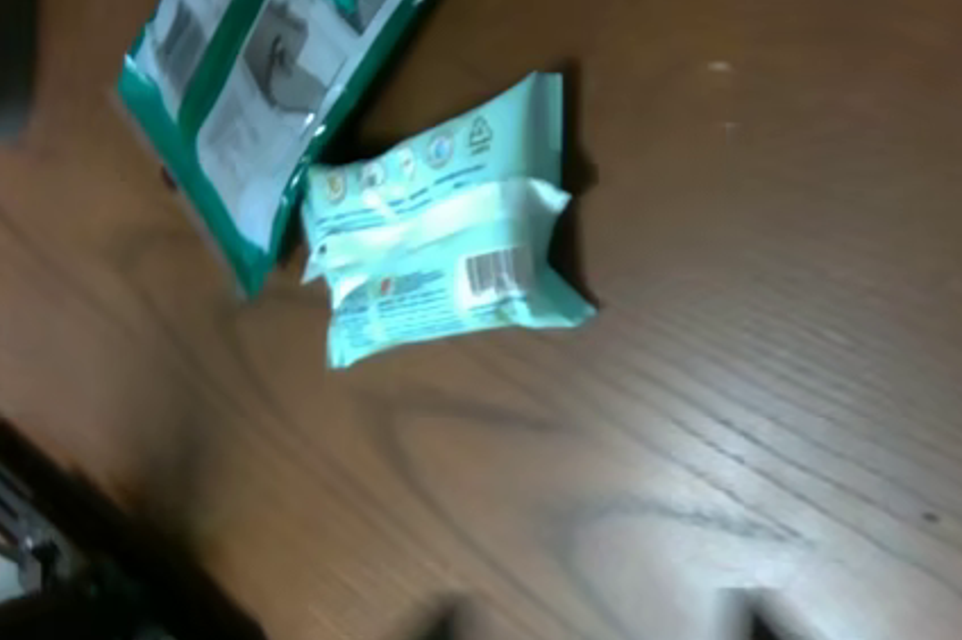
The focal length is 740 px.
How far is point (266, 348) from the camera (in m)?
0.350
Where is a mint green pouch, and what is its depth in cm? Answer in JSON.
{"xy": [429, 219], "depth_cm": 25.4}
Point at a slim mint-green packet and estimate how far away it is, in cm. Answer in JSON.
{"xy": [259, 57], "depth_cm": 29.0}
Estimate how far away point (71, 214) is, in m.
0.419
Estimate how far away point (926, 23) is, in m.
0.191
